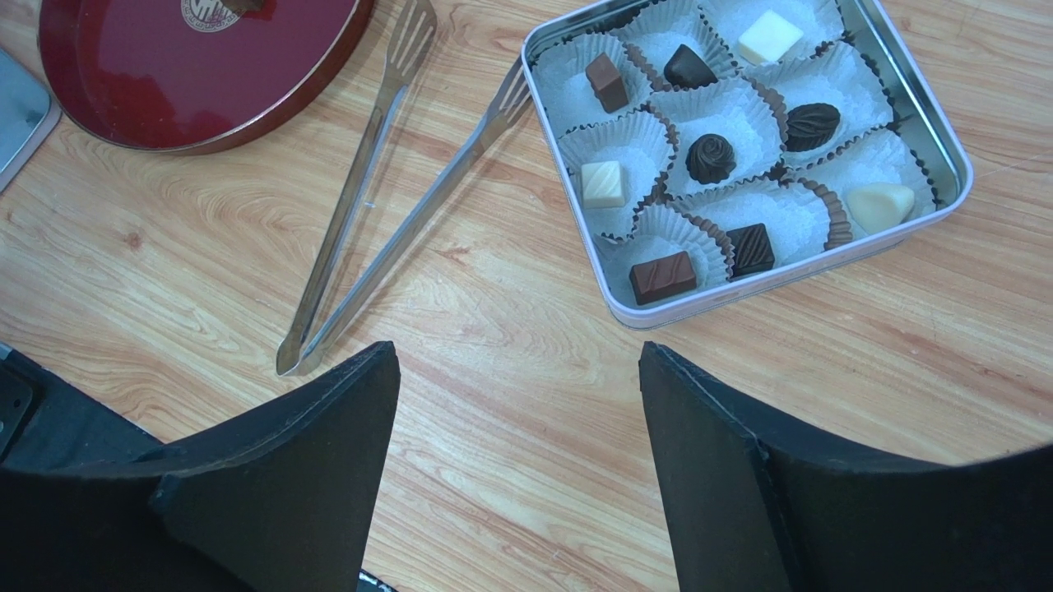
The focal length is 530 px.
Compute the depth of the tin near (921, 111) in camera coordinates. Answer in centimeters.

It's roughly 27.0 centimeters from the lens.

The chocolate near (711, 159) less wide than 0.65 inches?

No

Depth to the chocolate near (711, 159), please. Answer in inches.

Looks like 12.0 inches.

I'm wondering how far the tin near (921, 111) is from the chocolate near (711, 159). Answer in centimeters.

10.4 centimeters or so.

